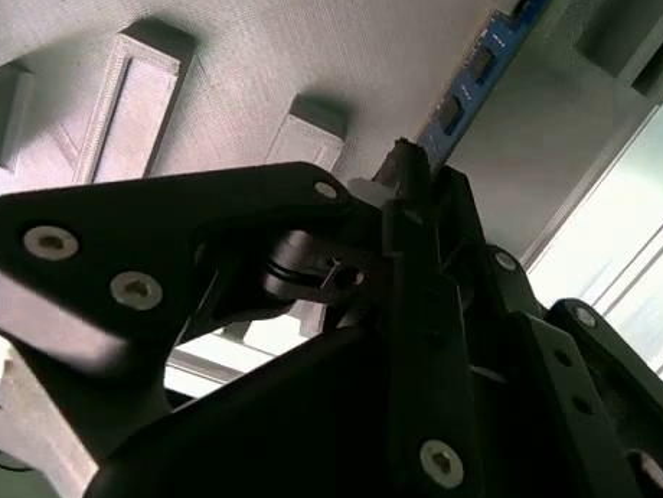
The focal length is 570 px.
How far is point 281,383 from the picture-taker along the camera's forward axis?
0.078m

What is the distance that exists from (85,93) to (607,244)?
0.563ft

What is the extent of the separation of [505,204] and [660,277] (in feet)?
0.228

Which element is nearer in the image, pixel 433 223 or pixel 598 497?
pixel 598 497

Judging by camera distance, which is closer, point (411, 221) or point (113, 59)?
point (411, 221)

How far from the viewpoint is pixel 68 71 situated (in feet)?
0.533

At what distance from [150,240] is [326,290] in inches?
1.54

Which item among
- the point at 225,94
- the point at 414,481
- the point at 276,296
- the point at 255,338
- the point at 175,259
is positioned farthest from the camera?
the point at 255,338

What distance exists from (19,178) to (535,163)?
0.524ft

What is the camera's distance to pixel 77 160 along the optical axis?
178mm

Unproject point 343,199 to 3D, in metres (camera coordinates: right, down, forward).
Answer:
(0.003, -0.010, 0.114)

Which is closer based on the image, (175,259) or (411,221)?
(175,259)

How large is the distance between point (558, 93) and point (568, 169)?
26 mm

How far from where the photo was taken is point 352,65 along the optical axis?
0.156 m

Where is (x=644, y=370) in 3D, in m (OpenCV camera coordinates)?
(0.061, 0.024, 0.108)

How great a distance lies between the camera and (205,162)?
17.5 cm

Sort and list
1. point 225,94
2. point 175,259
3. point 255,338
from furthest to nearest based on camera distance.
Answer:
point 255,338
point 225,94
point 175,259

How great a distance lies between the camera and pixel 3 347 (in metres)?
0.075

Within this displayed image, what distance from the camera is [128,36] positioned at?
0.145m

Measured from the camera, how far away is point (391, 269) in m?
0.100

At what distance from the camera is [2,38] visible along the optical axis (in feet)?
0.521

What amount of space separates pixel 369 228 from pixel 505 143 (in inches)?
2.82

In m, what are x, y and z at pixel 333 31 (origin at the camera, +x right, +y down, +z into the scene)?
(0.001, -0.059, 0.152)
